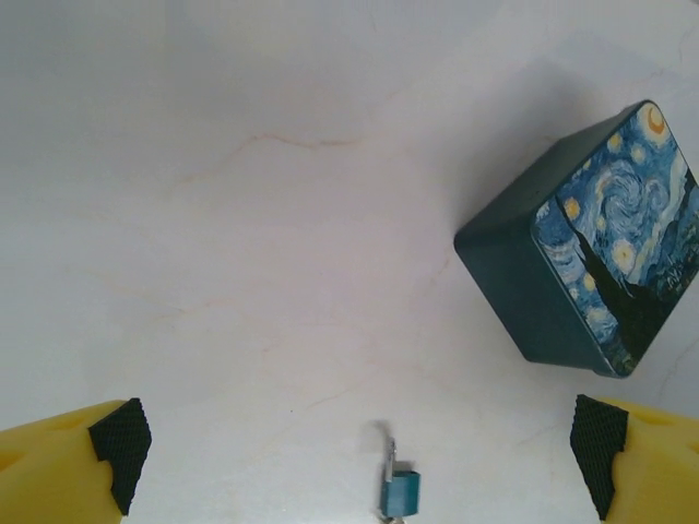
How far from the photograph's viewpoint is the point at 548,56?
1.250ft

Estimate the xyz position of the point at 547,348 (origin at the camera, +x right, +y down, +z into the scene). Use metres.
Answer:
(0.140, 0.062, 0.302)

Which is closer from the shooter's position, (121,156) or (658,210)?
(121,156)

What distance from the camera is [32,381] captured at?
0.666 ft

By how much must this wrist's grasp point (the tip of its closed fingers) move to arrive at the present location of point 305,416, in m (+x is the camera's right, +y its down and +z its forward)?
(-0.028, 0.058, 0.163)

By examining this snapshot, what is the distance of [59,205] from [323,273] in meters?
0.146

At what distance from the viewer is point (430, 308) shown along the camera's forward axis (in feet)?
0.989

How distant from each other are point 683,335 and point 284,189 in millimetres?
423

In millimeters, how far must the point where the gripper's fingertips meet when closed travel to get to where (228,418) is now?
169

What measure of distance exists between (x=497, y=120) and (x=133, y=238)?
0.282 m

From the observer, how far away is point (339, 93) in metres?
0.288

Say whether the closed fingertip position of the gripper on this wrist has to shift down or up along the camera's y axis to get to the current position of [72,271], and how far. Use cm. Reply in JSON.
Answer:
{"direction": "up", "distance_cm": 3.0}

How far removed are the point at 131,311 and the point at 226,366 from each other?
0.058 metres

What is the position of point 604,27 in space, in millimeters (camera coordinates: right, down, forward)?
(252, -231, 420)

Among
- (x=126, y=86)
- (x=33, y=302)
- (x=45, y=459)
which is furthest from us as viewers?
(x=126, y=86)

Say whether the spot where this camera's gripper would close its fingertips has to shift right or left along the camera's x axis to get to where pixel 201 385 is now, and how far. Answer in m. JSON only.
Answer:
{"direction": "left", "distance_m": 0.083}

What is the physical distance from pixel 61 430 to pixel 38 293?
165 millimetres

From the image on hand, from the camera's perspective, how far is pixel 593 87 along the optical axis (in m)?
0.403

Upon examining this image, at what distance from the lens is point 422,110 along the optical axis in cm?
31.5

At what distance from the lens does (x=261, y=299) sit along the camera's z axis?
0.828 ft

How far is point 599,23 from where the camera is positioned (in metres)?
0.418

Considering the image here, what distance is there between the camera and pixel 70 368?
0.210m

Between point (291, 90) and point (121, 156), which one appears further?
point (291, 90)

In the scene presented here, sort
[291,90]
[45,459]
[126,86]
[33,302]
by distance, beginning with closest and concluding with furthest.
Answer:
[45,459], [33,302], [126,86], [291,90]

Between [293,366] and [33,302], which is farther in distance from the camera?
[293,366]

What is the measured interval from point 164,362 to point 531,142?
1.064 feet

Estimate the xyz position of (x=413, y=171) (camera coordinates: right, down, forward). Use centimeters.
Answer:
(4.5, -6.4, 30.7)
